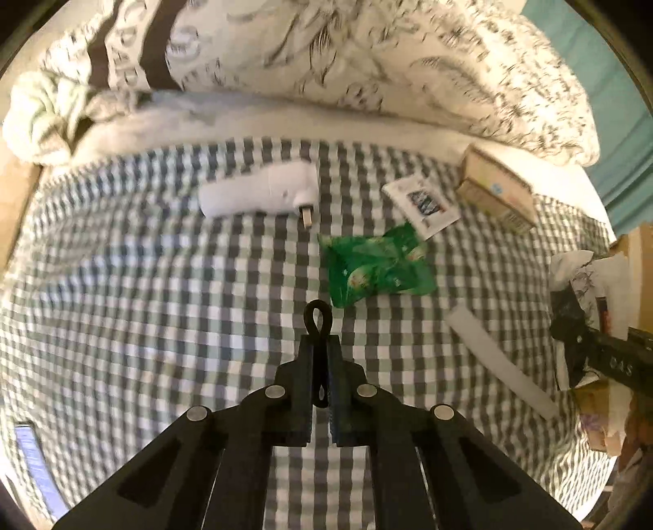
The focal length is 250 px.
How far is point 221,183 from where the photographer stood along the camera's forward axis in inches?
7.51

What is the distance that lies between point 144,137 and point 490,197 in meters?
0.430

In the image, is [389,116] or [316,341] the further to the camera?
[389,116]

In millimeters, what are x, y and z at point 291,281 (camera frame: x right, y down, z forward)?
(-23, 5, 190)

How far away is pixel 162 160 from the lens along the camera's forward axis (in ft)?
0.710

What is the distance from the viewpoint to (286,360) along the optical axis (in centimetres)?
17.2

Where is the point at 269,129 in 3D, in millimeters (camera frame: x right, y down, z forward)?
(-57, -161, 240)

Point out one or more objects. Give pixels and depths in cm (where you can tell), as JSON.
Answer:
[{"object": "checked bed sheet", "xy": [163, 285], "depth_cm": 17.9}, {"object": "white plug charger", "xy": [261, 192], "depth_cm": 19.4}, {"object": "white strip", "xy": [498, 359], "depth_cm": 18.2}, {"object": "rumpled leaf-print duvet", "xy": [367, 61], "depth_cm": 19.8}, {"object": "white sachet", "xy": [425, 204], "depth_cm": 22.4}, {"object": "thin black hair tie", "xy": [317, 320]}]

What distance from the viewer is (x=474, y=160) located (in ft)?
0.749

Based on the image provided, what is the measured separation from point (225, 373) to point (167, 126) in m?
0.304

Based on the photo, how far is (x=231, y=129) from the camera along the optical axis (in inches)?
9.35

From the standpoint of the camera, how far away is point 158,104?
25.2cm

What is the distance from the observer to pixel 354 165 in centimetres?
23.1

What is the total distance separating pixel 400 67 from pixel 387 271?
0.240 m

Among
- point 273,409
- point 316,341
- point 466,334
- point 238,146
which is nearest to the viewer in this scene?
point 273,409

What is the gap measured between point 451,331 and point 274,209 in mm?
182

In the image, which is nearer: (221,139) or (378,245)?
(378,245)

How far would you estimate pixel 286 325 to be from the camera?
0.590 ft
